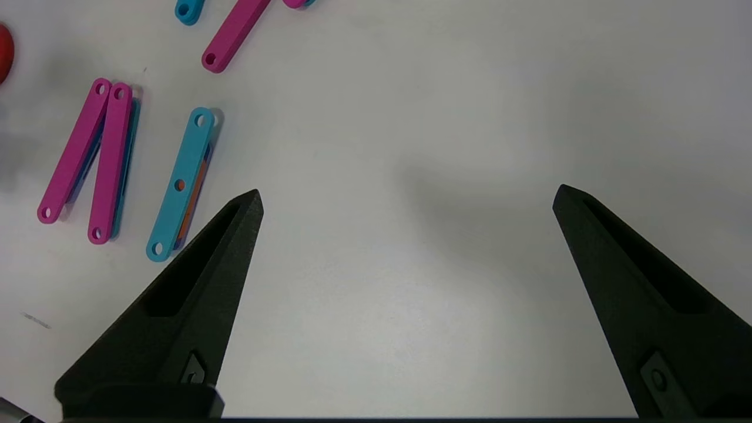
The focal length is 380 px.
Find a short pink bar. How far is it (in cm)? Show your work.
Pixel: (61, 185)
Opposite edges: (44, 223), (107, 80)
Size in pixels = √((107 - 44)² + (223 - 80)²) = 156 px
Physical size ≈ 12.9 cm
Distance = focal length · physical size / size in pixels = 380 · 12.9 / 156 = 31.4 cm
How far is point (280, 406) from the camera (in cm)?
26.0
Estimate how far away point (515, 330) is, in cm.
22.6
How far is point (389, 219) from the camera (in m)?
0.250
